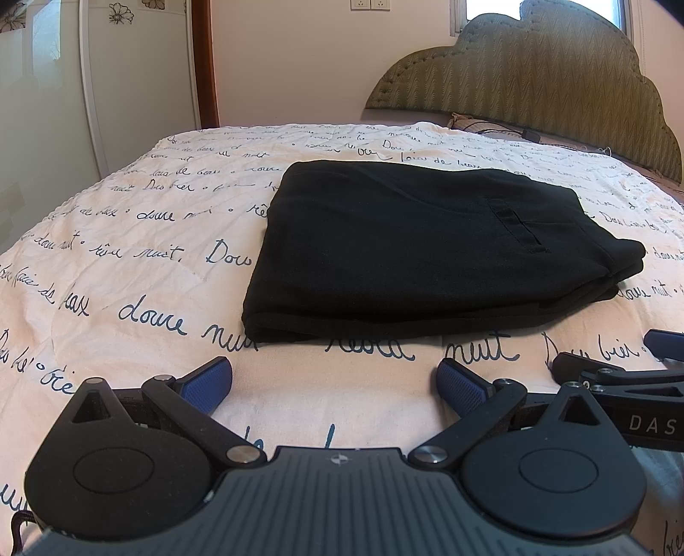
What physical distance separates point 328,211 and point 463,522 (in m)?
0.20

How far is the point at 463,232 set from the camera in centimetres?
20.5

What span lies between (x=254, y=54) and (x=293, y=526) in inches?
65.49

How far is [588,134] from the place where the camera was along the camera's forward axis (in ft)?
3.72

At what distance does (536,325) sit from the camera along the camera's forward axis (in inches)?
6.28

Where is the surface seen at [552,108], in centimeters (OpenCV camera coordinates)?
(106.0, -89.4, 112.2)

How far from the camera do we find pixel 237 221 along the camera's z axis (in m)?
0.26

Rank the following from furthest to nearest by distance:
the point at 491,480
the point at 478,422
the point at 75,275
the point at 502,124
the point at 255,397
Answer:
the point at 502,124 → the point at 75,275 → the point at 255,397 → the point at 478,422 → the point at 491,480

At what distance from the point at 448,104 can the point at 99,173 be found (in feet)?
4.64

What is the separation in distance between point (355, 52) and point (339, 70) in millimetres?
115

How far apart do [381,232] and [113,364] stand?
180 millimetres

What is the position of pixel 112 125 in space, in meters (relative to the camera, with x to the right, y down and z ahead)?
(-0.709, -0.525, 0.732)

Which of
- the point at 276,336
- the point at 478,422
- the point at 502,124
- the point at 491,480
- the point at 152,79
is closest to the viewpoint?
the point at 491,480

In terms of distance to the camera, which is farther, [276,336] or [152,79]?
[152,79]

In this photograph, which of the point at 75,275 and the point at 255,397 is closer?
the point at 255,397

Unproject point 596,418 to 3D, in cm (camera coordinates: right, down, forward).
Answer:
(7.1, 3.5, 6.1)

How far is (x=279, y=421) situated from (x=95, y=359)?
115 mm

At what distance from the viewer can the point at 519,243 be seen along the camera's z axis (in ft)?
0.62

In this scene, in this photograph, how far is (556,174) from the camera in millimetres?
425

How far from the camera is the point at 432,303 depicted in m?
0.15

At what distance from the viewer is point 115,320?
16.8 cm

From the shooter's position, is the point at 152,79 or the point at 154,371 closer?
the point at 154,371

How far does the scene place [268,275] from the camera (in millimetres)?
163
